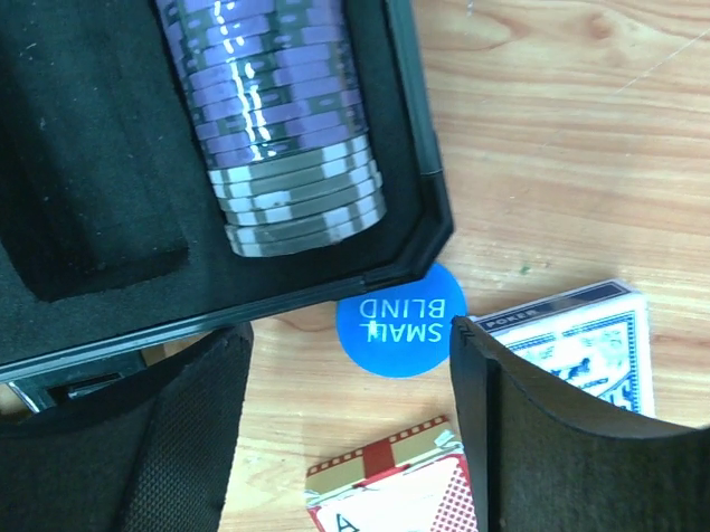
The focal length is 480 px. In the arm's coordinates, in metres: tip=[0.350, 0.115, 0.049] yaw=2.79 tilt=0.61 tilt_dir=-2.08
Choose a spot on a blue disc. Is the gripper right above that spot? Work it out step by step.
Blue disc: pixel (394, 321)
Where the gripper would land: (346, 297)
Offset right in the image ≈ 0.018 m
Offset up in the image ≈ -0.011 m
Image right, in the arm's axes = (cos(yaw), sin(yaw)) = (cos(2.79), sin(2.79)) = (-0.939, 0.344)
Image up, in the arm's axes = (-sin(yaw), cos(yaw)) = (-0.344, -0.939)
Move = offset right * image right + offset up * image up = 0.018 * (-0.939, 0.344) + (-0.011) * (-0.344, -0.939) = (-0.013, 0.017) m
New position = tip + move = (0.350, 0.115) + (-0.013, 0.017) = (0.337, 0.132) m
Distance to move = sqrt((-0.013)^2 + 0.017^2) = 0.021 m
Lined up (within 0.02 m)? 0.021 >= 0.02, so no
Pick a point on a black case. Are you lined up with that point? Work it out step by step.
Black case: pixel (71, 265)
Where the gripper would land: (346, 297)
Offset right in the image ≈ -0.081 m
Offset up in the image ≈ 0.023 m
Image right, in the arm's axes = (cos(yaw), sin(yaw)) = (cos(2.79), sin(2.79)) = (-0.939, 0.344)
Image up, in the arm's axes = (-sin(yaw), cos(yaw)) = (-0.344, -0.939)
Move = offset right * image right + offset up * image up = -0.081 * (-0.939, 0.344) + 0.023 * (-0.344, -0.939) = (0.068, -0.049) m
New position = tip + move = (0.350, 0.115) + (0.068, -0.049) = (0.418, 0.066) m
Distance to move = sqrt(0.068^2 + (-0.049)^2) = 0.084 m
Lined up (within 0.02 m)? 0.084 >= 0.02, so no
